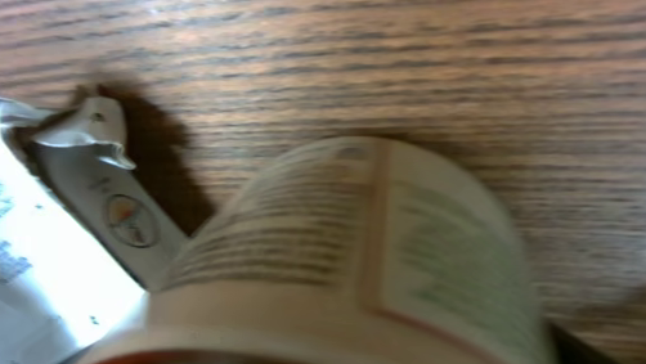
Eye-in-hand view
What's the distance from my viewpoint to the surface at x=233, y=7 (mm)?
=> About 85 mm
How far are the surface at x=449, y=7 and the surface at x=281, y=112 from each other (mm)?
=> About 40 mm
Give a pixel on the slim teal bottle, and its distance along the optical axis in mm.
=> No slim teal bottle in view, so I can't say.
